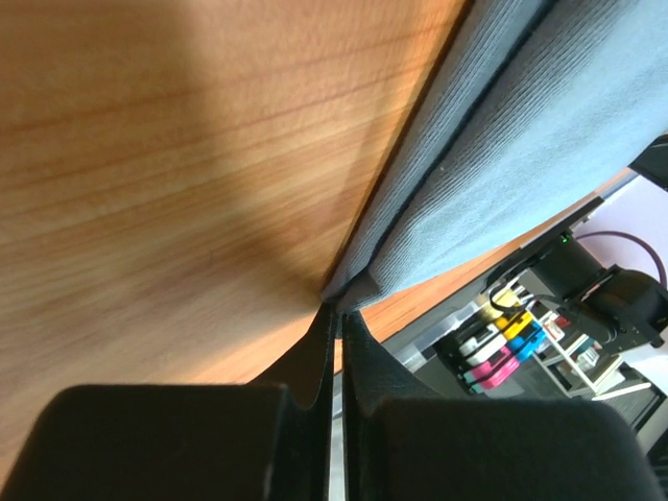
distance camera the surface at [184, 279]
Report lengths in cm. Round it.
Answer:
It's roughly 8 cm from the lens.
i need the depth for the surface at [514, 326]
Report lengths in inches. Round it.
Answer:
Estimated at 167 in.
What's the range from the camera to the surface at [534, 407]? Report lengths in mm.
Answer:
32 mm.
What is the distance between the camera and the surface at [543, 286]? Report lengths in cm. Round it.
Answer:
Looks like 51 cm.
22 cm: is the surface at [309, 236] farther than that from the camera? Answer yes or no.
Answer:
No.
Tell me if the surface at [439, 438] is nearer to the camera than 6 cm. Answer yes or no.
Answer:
Yes.
